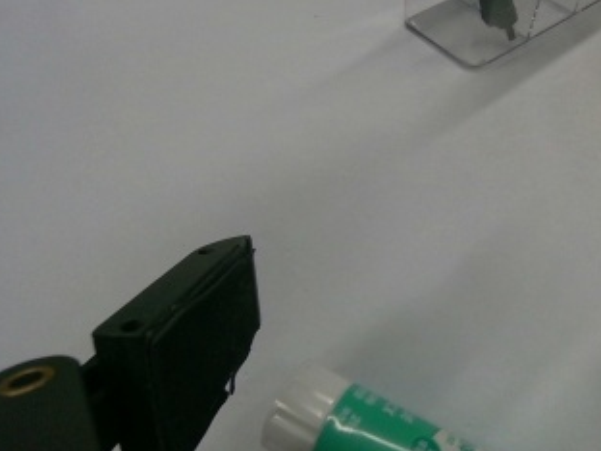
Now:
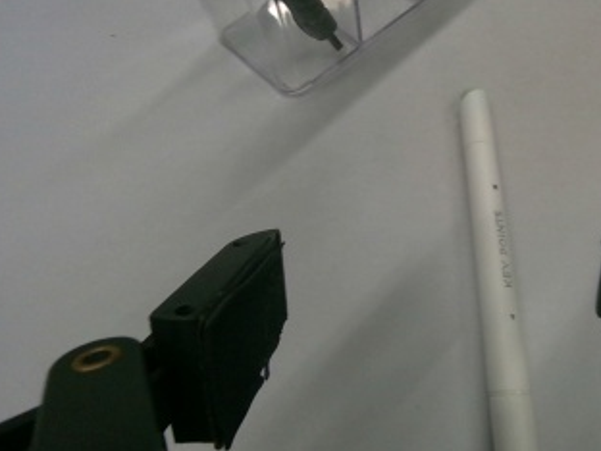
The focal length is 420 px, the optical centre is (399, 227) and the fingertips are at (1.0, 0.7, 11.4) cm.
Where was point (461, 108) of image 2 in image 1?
out of view
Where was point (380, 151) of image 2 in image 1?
[552, 117]
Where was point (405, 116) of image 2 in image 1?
[571, 94]
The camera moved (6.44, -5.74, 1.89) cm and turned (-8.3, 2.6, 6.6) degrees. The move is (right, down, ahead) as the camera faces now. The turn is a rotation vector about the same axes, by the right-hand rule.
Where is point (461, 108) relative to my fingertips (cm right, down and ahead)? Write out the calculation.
In image 1: out of view, so can't triangulate
Estimated depth ≈ 17.3 cm
Right of the camera = (x - centre x) · depth / focal length = (461 - 399) · 17.3 / 420 = 2.6 cm
Down from the camera = (y - centre y) · depth / focal length = (108 - 227) · 17.3 / 420 = -4.9 cm
From the fingertips = (right, down, depth) - fingertips = (2.6, -4.9, 17.3) - (1.0, 0.7, 11.4) = (1.6, -5.6, 5.9) cm
Between the fingers? no
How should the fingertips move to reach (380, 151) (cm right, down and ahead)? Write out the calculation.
In image 1: (552, 117)
Lens distortion: small
With the camera's turn undone = (552, 117) rotated by (8.3, -2.6, -6.6) degrees = (521, 34)
Shift in x = 521 - 380 = 141 px
Pixels from centre = 521 - 399 = 122 px
Depth = (focal length · move right - pixels from centre · move ahead) / shift = (420 · 6.44 - 122 · 1.89) / 141 = (2704.8 - 230.58) / 141 = 2474.22 / 141 = 17.5 cm
Right of the camera = (x - centre x) · depth / focal length = (380 - 399) · 17.5 / 420 = -0.8 cm
Down from the camera = (y - centre y) · depth / focal length = (151 - 227) · 17.5 / 420 = -3.2 cm
From the fingertips = (right, down, depth) - fingertips = (-0.8, -3.2, 17.5) - (1.0, 0.7, 11.4) = (-1.8, -3.9, 6.1) cm
Between the fingers? no
